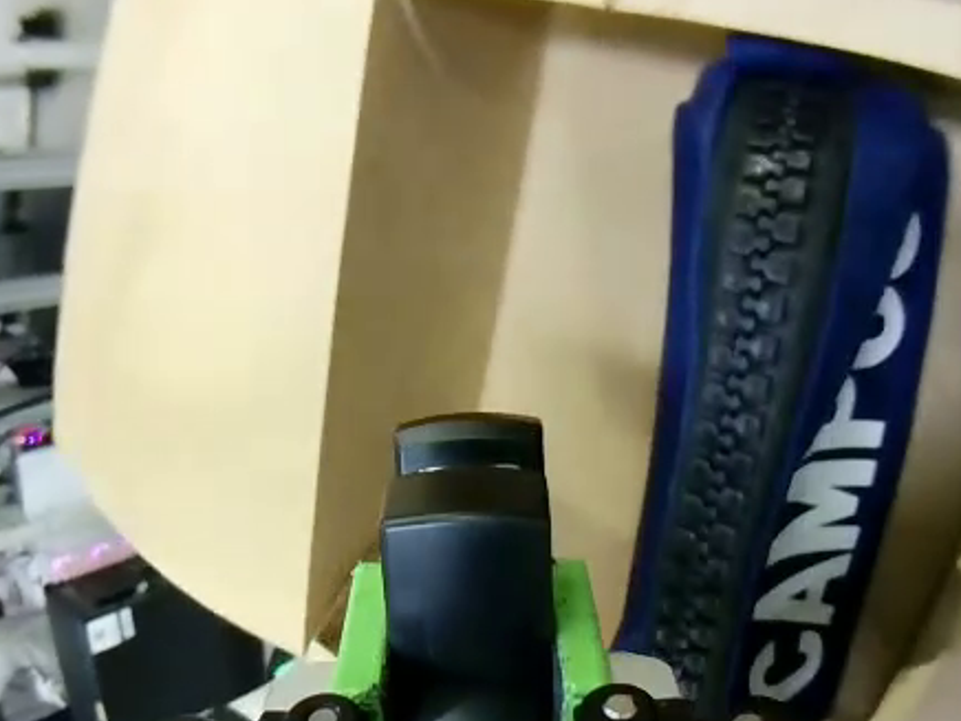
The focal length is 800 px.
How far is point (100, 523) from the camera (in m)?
1.981
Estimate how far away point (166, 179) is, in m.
0.282
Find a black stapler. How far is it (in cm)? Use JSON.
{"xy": [468, 521], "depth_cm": 12.2}
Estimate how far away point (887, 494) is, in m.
0.208
